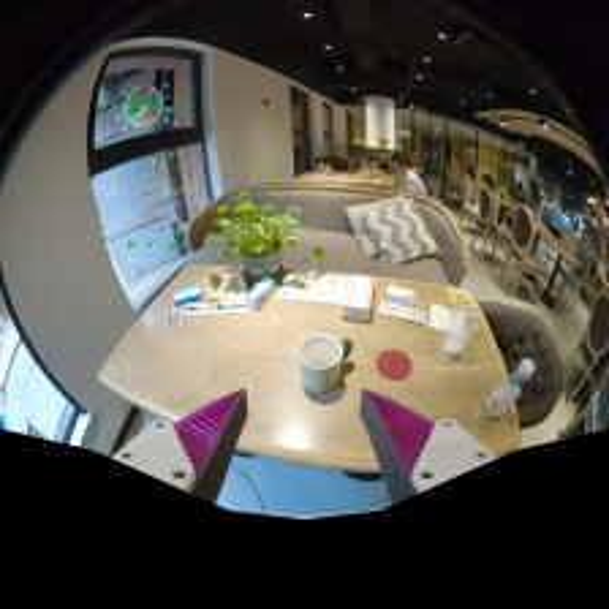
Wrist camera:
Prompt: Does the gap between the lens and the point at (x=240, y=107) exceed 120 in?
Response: No

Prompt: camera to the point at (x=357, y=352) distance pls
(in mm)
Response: It's roughly 564 mm from the lens.

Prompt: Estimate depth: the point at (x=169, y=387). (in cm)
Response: I'd say 48.5 cm.

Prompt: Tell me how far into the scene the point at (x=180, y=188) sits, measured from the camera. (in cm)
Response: It's 149.6 cm away.

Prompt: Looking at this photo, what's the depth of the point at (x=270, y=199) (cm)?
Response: Approximately 164.8 cm.

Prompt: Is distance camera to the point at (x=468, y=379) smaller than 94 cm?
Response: Yes

